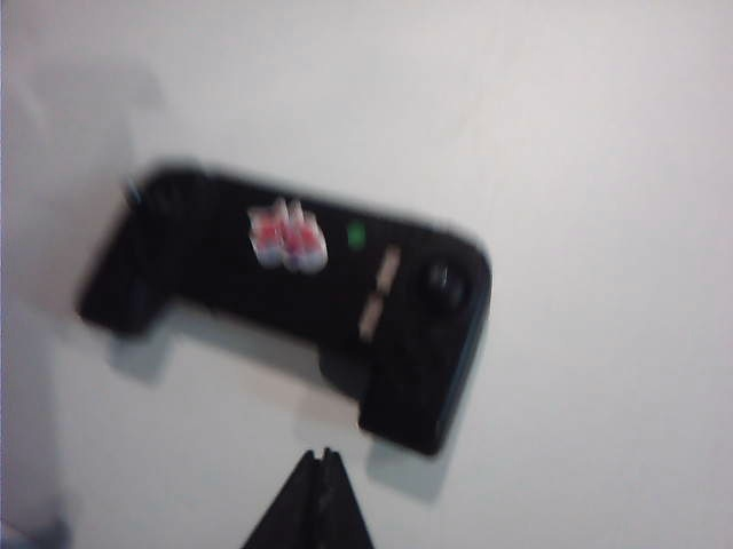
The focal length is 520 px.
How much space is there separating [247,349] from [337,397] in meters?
0.062

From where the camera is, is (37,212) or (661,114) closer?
(661,114)

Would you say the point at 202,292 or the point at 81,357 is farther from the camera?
the point at 81,357

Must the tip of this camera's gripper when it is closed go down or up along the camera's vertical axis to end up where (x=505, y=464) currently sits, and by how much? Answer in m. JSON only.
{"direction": "down", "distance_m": 0.055}

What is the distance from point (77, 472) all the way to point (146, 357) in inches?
3.30

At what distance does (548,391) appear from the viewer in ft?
0.817

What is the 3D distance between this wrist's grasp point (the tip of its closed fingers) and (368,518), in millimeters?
191

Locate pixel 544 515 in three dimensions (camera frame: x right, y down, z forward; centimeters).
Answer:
(7.9, 11.2, 24.1)

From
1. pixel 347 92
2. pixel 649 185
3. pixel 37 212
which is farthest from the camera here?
pixel 37 212

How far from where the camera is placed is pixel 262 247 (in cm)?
26.9

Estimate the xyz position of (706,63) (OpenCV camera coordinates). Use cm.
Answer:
(16.0, -10.1, 25.1)

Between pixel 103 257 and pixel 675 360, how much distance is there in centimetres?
29.1

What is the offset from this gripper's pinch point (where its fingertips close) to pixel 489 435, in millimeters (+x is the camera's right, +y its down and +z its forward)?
(66, 42, 158)

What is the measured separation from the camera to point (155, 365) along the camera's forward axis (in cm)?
31.8

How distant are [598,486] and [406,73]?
0.236 meters

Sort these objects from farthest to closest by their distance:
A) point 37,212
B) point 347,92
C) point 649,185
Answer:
point 37,212, point 347,92, point 649,185

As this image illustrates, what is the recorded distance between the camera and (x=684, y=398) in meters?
0.231

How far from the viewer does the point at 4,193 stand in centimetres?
38.3

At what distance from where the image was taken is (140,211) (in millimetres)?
279

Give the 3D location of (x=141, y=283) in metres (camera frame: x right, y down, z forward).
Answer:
(-0.121, 0.005, 0.273)

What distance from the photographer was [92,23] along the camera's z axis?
1.270 ft

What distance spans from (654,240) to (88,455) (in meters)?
0.341

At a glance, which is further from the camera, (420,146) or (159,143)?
(159,143)

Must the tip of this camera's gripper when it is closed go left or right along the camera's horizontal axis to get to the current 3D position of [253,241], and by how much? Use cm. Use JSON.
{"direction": "left", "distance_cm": 5.3}

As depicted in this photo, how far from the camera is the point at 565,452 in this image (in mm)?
242

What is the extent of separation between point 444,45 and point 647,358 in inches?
7.74

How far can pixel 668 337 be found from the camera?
23.7 cm
